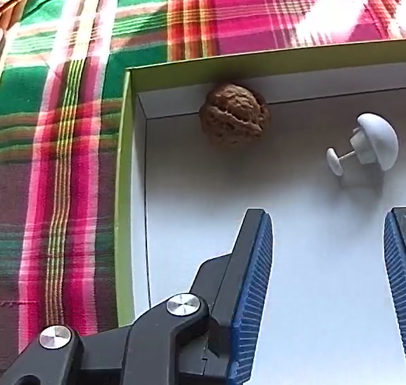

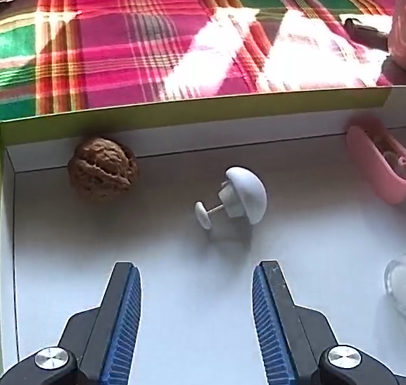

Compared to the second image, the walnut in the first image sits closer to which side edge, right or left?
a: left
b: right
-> b: right
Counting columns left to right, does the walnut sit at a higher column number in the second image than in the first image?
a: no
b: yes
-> a: no
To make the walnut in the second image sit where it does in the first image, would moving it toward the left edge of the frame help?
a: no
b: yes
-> a: no
